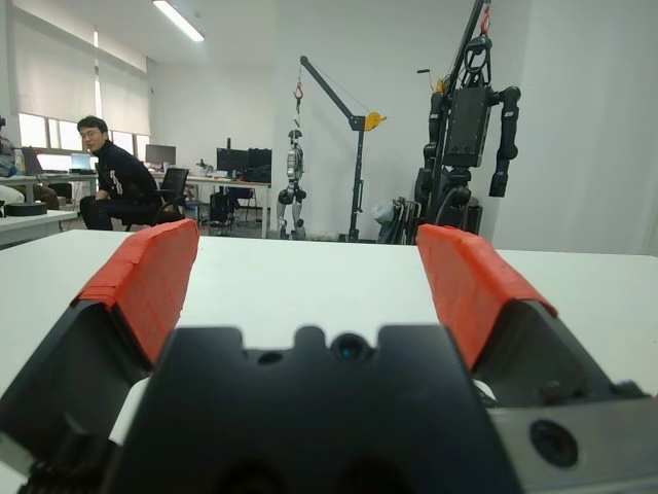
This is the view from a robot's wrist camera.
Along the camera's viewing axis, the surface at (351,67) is 110.8 in out.
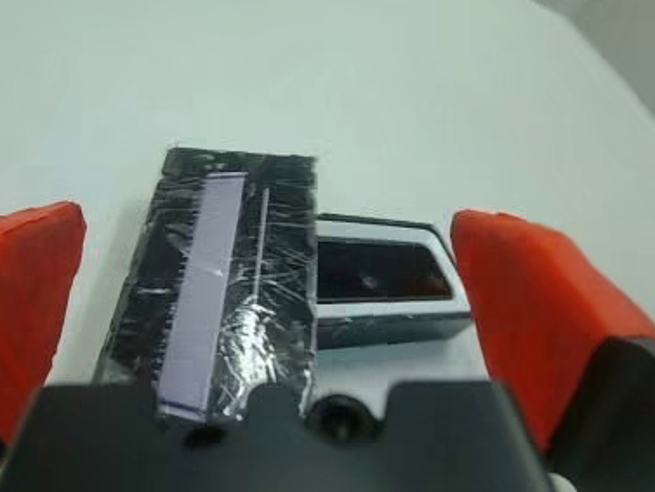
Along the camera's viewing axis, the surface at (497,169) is 17.4 in out.
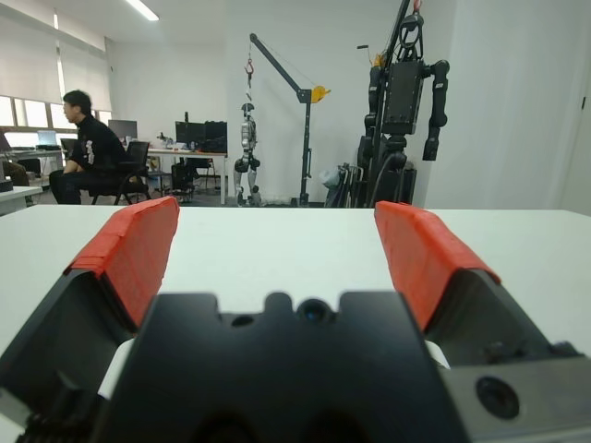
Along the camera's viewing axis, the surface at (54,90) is 134.6 in out.
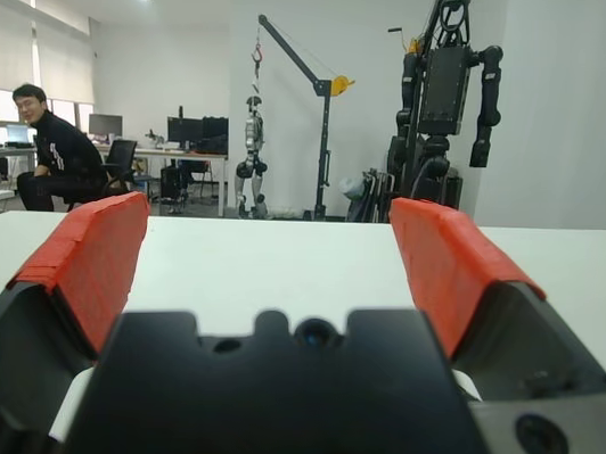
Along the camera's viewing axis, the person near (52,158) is 87.8 in out.
